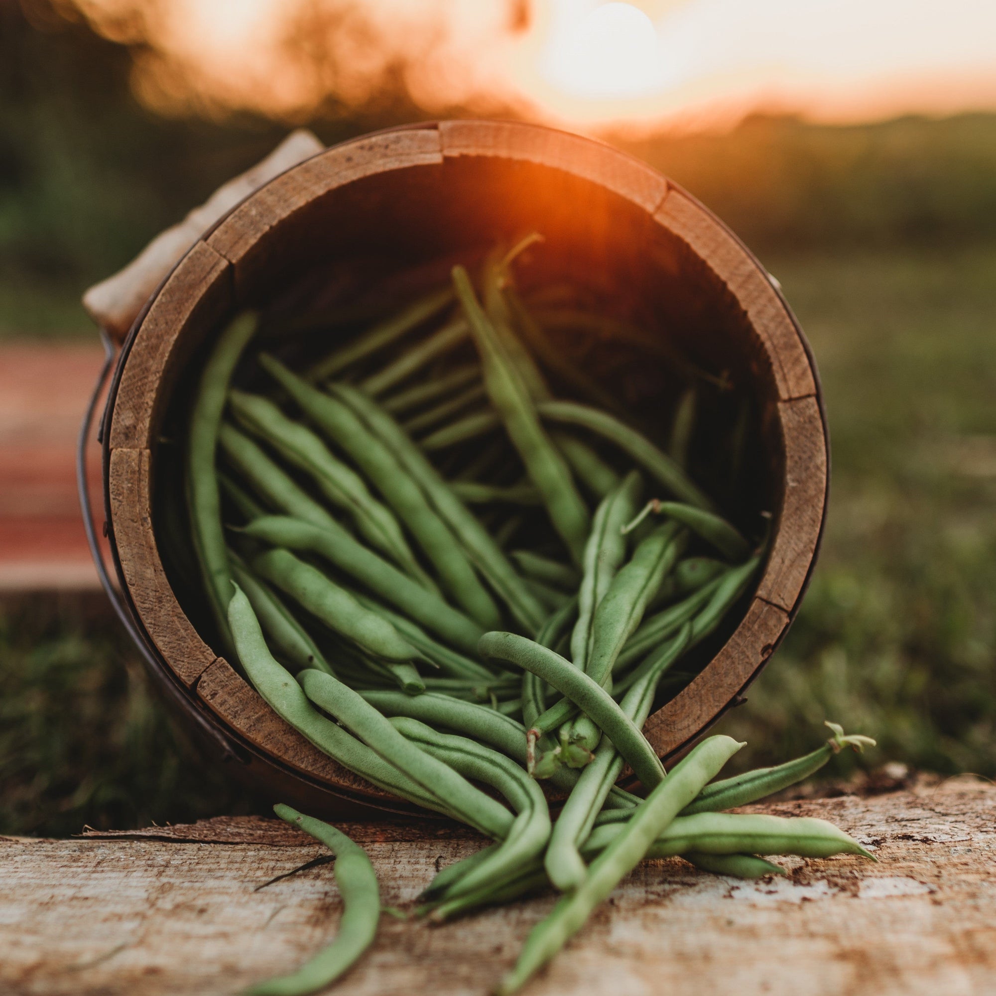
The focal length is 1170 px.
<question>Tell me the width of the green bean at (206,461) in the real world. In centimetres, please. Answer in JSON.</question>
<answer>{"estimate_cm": 0.8}</answer>
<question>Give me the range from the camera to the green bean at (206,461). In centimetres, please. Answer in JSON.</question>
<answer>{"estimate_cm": 36.3}</answer>
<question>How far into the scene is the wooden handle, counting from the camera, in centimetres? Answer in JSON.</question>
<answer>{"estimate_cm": 40.4}</answer>
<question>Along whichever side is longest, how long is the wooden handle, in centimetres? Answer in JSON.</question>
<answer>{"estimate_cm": 9.8}</answer>
